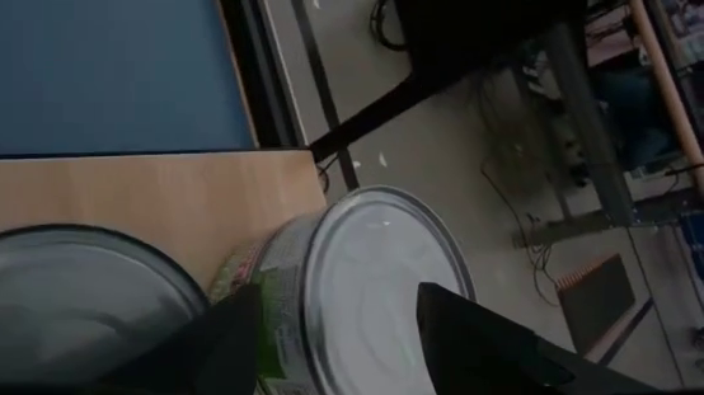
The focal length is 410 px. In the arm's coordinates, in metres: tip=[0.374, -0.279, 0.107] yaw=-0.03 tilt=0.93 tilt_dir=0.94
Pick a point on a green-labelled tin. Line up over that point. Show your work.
Green-labelled tin: at (380, 305)
Going straight down, the gripper lands at: (328, 305)
Offset right in the picture ≈ 0.020 m
Offset up in the picture ≈ 0.002 m
Picture right, in the arm's axes = (cos(yaw), sin(yaw)) = (cos(-0.03), sin(-0.03)) = (1.000, -0.030)
Picture up, in the arm's axes = (-sin(yaw), cos(yaw)) = (0.030, 1.000)
Move = offset right · picture right + offset up · picture up = 0.020 · (1.000, -0.030) + 0.002 · (0.030, 1.000) = (0.020, 0.001) m
New position = tip + move = (0.374, -0.279) + (0.020, 0.001) = (0.394, -0.278) m
Length of the move = √(0.020² + 0.001²) = 0.02002 m
Lined up to begin with (within 0.02 m)? 0.02002 ≥ 0.02, so no
